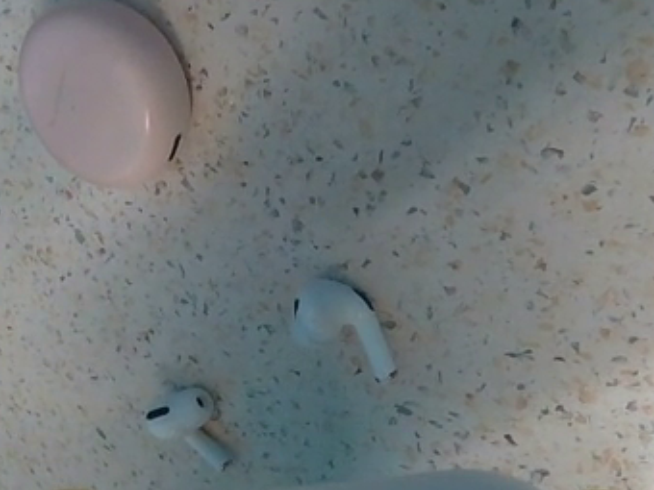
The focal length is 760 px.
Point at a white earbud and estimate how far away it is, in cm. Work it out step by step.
Pixel: (331, 306)
Opposite edges: (294, 301), (387, 344)
Size in pixels = √((387 − 294)² + (344 − 301)²) = 102 px
Actual size ≈ 2.7 cm
Depth = focal length × actual size ÷ size in pixels = 760 × 2.7 ÷ 102 = 20.1 cm
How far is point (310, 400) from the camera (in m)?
0.222
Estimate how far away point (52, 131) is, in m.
0.198
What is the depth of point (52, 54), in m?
0.187
